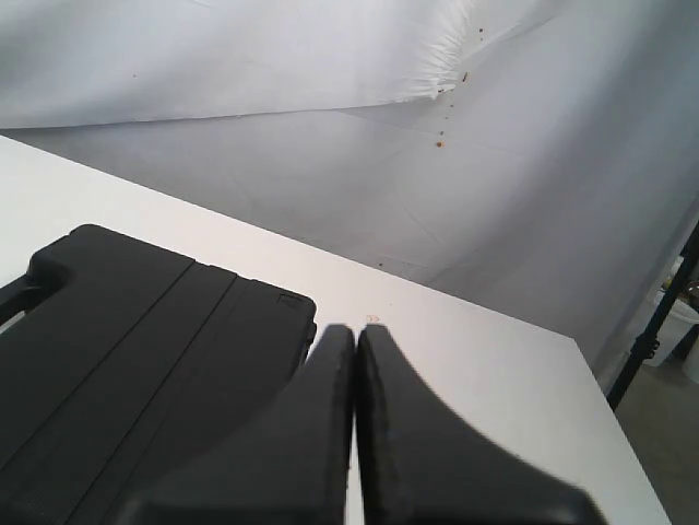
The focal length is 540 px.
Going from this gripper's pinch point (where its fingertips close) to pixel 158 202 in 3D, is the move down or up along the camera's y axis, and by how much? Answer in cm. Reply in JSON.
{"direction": "up", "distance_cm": 8.1}

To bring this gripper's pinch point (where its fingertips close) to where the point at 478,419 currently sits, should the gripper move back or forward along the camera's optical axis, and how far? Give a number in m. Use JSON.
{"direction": "forward", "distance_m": 0.379}

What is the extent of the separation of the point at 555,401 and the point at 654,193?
0.543 metres

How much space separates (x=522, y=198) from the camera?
965 mm

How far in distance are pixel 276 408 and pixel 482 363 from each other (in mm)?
548

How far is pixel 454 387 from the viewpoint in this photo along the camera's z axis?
534mm

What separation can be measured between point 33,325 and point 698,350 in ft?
9.771

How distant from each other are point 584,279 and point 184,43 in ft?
2.724

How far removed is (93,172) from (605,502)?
0.665 metres

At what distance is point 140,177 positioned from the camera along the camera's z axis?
1.009m

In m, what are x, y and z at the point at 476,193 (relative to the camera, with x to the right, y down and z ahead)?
(0.230, -0.086, 0.968)

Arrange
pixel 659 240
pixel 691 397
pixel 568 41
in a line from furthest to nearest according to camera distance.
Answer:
1. pixel 691 397
2. pixel 659 240
3. pixel 568 41

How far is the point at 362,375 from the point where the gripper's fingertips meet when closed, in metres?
0.024

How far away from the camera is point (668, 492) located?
5.556 feet

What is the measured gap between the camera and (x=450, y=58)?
871 millimetres

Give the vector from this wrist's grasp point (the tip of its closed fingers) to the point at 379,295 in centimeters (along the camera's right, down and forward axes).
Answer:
(3.6, 3.3, 53.6)

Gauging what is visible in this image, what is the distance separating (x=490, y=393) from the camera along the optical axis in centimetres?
54.5

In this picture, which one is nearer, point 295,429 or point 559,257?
point 295,429

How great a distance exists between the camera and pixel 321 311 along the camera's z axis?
57.8cm

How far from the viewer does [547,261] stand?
1.008m

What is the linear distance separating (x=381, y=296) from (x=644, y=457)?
1642 mm

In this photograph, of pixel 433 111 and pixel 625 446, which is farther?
pixel 433 111

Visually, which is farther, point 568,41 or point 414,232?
point 414,232

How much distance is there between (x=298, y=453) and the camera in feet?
0.216

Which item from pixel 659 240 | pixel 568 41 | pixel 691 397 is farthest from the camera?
pixel 691 397

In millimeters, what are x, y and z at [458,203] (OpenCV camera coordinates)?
(198, -67, 977)

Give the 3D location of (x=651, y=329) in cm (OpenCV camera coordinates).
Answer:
(54.3, 15.9, 97.6)
